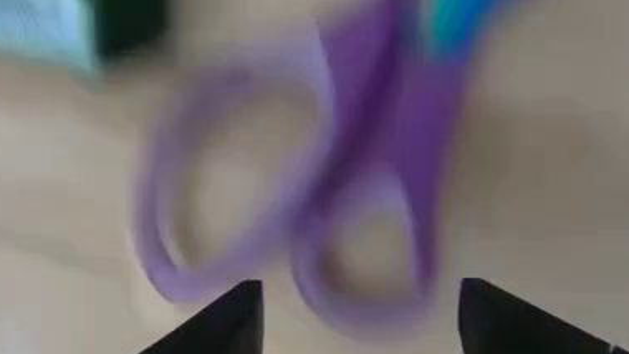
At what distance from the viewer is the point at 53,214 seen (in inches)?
6.83

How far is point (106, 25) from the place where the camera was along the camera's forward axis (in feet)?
0.34

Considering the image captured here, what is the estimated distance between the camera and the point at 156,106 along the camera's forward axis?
140mm

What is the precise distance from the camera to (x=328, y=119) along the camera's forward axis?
112 millimetres

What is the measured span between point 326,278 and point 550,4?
0.08 meters

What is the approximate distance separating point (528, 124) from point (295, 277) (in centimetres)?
6.9

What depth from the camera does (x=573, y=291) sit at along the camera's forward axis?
11.8cm

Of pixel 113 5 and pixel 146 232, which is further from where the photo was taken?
pixel 146 232

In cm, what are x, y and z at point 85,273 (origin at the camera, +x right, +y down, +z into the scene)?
(-7.9, 3.3, 18.0)

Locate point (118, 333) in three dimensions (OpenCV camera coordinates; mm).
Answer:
(-70, 56, 187)

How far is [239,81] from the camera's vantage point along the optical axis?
128mm

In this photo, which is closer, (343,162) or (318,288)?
(343,162)

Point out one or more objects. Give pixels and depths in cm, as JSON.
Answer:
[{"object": "purple scissors", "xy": [323, 171], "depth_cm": 11.7}]

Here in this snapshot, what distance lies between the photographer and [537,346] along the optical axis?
0.07m

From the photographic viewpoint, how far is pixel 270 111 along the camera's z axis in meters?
0.13

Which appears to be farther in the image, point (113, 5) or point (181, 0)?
point (181, 0)

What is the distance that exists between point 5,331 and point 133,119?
13.3 centimetres

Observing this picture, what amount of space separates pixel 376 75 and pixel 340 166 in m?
0.02
